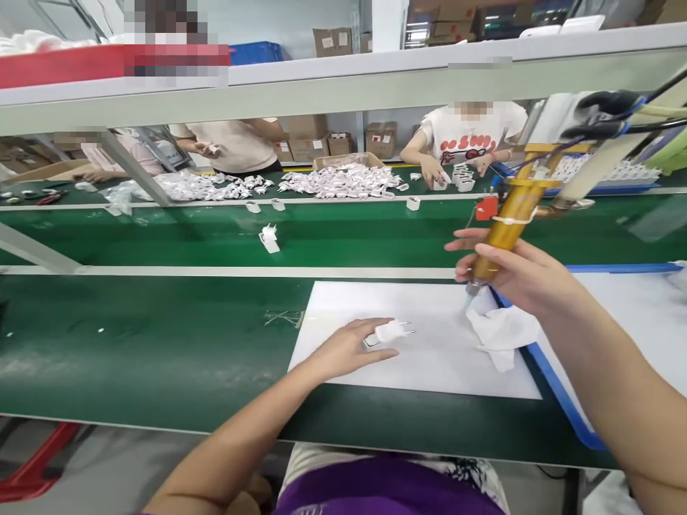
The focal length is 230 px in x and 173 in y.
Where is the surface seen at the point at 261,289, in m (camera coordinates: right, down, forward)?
(-0.184, 0.094, 0.532)

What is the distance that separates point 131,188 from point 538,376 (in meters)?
1.390

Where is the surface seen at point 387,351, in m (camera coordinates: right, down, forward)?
(0.061, 0.174, 0.323)

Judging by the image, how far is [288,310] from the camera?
48.3 cm

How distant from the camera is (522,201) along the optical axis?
0.639 ft

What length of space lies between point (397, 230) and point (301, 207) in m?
0.364

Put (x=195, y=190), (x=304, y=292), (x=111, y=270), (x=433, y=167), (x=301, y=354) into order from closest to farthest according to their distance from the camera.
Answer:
(x=301, y=354)
(x=304, y=292)
(x=111, y=270)
(x=433, y=167)
(x=195, y=190)

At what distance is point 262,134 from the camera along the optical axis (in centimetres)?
96.4

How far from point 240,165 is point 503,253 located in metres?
1.208

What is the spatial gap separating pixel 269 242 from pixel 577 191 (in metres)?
0.579

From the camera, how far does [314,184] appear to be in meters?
0.915

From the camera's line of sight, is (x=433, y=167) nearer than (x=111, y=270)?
No

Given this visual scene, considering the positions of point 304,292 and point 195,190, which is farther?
point 195,190

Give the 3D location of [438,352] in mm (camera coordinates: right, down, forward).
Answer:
(151, 199, 366)

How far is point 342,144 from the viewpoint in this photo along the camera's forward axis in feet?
8.874

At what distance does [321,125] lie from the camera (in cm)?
268.4

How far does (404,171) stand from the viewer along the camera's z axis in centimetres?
97.2

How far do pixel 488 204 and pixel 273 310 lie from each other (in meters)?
0.445

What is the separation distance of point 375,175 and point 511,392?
3.012ft

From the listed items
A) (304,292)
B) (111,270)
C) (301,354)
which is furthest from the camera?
(111,270)

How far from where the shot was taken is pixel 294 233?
0.795m

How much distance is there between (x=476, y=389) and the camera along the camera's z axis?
1.075 ft

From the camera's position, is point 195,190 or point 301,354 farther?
point 195,190
